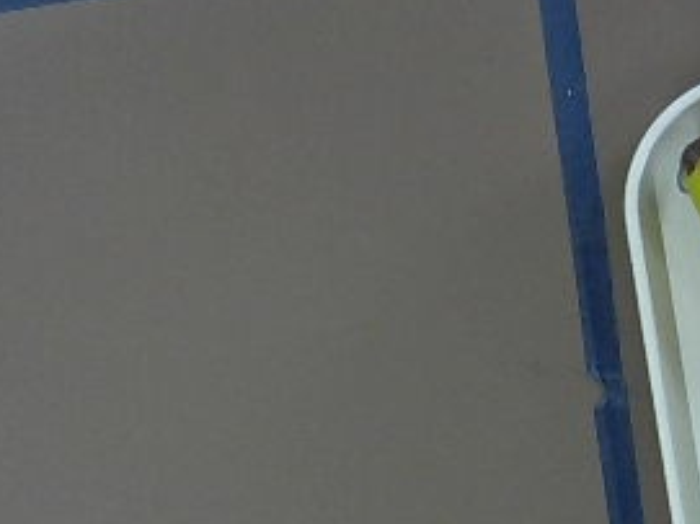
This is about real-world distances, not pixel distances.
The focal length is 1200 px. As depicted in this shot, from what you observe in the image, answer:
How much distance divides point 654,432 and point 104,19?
195mm

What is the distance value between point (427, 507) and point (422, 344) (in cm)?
4.7

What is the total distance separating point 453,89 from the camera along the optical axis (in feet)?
1.122

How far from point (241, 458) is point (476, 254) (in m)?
0.090

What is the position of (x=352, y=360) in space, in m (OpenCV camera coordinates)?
(0.001, 0.028, 0.344)

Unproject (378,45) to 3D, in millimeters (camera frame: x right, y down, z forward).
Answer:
(8, -60, 343)

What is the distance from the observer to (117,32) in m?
0.348

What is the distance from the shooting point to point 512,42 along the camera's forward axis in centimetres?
34.1

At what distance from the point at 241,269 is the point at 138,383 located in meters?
0.045

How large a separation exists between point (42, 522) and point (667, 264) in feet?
0.642

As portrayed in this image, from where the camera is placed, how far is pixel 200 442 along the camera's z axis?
0.347 m

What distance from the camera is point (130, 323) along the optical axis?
348 millimetres

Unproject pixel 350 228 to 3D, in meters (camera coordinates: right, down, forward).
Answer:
(0.000, -0.009, 0.344)

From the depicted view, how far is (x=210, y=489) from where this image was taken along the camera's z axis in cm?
34.7

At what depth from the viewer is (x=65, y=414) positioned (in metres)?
0.350

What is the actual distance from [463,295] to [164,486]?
10.4 cm

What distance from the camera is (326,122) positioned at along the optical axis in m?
0.344

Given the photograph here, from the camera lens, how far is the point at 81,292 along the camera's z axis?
1.145 ft
